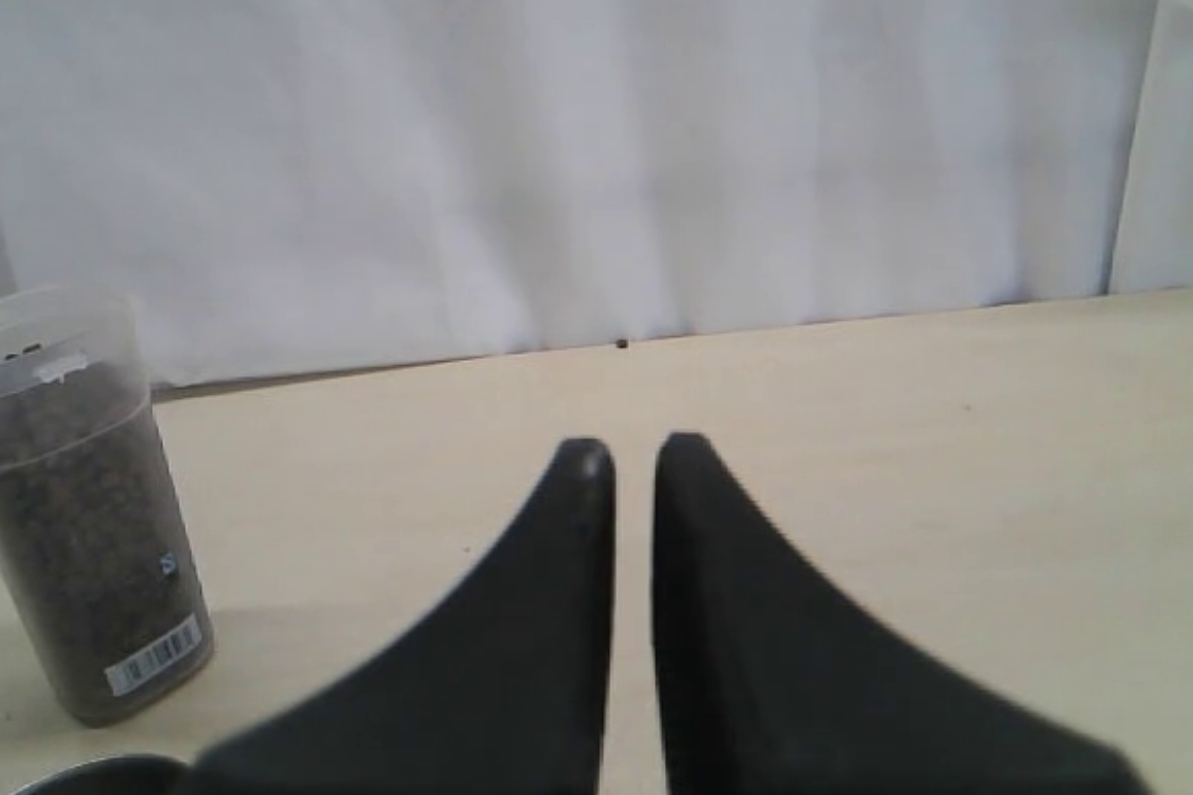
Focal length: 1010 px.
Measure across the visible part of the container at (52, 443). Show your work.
Actual size ~ 18.2 cm
Edges: (15, 295), (122, 718)
Size in pixels = sqrt((122 - 15)**2 + (718 - 295)**2) = 436 px
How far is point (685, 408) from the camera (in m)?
0.634
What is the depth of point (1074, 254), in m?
0.733
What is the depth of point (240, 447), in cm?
64.8
